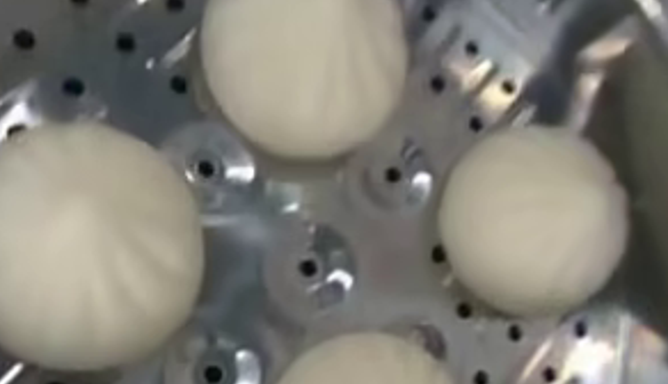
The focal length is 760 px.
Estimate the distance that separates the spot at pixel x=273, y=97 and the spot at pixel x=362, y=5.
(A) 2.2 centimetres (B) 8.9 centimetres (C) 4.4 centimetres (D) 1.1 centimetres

C

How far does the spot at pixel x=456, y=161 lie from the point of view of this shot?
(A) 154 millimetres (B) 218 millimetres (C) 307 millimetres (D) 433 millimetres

C

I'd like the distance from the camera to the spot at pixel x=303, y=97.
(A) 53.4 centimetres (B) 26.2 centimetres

B

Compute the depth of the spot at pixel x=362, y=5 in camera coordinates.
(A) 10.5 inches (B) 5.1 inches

A

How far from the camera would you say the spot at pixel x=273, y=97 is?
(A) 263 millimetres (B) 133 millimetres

A

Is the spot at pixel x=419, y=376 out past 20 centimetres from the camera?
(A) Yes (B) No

A

